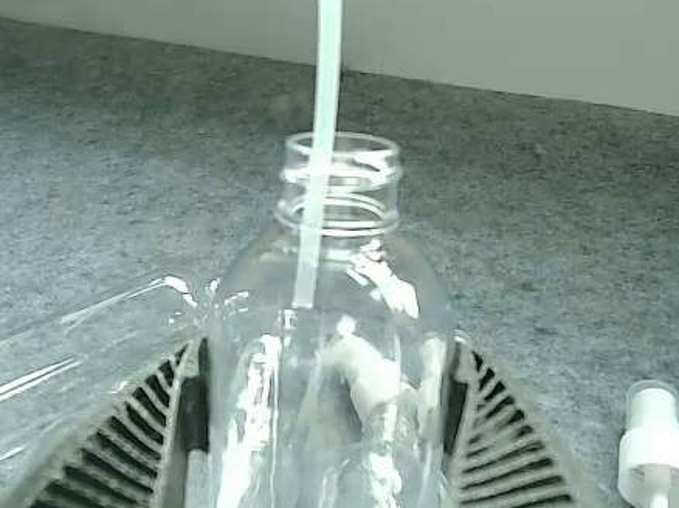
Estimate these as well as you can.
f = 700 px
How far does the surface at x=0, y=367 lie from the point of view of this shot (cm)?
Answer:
28.7
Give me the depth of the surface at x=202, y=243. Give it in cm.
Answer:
34.8
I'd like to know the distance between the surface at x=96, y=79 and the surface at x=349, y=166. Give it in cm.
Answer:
47.8
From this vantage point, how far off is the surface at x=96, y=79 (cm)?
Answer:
51.6
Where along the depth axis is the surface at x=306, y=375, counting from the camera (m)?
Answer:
0.106
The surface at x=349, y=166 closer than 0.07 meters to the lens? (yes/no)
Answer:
no
